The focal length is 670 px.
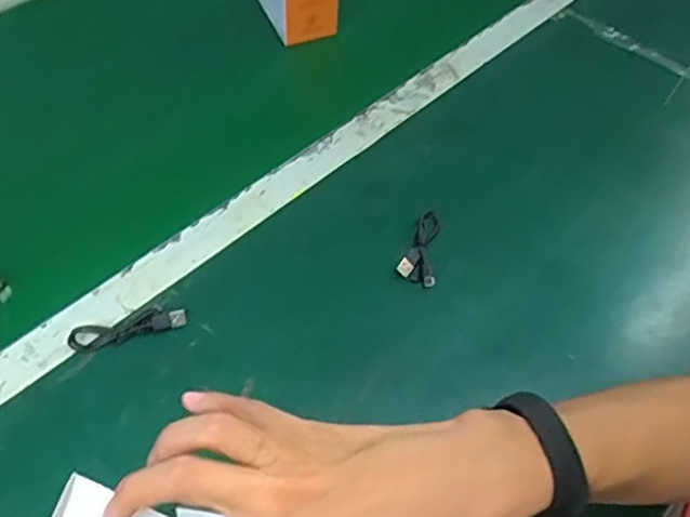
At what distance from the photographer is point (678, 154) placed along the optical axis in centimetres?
67.2

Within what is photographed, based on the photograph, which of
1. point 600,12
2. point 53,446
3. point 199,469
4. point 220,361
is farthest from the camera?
point 600,12

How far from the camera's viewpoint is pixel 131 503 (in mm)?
309

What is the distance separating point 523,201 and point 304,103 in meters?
0.343

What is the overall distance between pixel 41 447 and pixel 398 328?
0.930 ft

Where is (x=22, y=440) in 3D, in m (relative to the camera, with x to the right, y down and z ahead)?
(-0.233, 0.132, 0.483)

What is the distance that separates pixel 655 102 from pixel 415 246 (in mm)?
329

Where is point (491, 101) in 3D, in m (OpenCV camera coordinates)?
(0.159, -0.170, 0.724)

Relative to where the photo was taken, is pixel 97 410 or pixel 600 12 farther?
pixel 600 12

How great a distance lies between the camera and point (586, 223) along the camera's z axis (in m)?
0.602

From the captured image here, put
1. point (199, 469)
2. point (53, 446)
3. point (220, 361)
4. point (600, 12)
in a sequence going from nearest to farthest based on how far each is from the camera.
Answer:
point (199, 469)
point (53, 446)
point (220, 361)
point (600, 12)

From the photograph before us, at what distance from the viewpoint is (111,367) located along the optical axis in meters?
0.514

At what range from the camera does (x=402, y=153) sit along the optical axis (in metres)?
0.652

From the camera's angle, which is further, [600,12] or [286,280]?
[600,12]

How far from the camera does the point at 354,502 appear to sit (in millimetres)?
307

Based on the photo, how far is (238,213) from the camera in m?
0.616

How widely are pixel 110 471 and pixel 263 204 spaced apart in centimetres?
26.2

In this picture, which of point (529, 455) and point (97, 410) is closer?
point (529, 455)

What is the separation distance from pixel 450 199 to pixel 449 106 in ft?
0.455

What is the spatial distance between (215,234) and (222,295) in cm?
6.8

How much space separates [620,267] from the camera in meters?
0.585

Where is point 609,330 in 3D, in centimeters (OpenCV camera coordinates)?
(22.1, 6.0, 56.0)

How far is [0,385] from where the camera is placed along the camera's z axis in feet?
1.662
